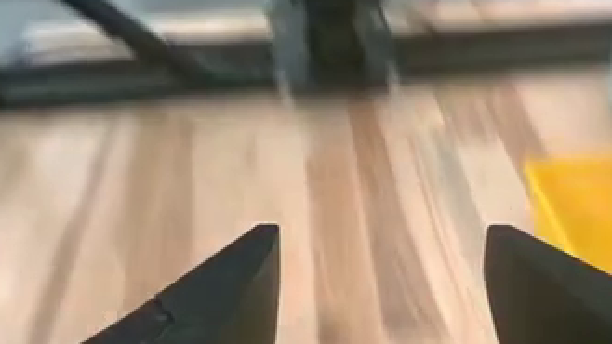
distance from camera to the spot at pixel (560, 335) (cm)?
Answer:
7.9 cm
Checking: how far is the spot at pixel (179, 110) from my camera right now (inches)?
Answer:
23.5 in
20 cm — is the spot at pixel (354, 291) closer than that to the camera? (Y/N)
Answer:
N
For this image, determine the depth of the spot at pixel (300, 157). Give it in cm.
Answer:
53.3 cm
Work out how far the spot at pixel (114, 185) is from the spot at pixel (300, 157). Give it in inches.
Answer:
6.3 in
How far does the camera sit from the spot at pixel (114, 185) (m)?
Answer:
0.521 m
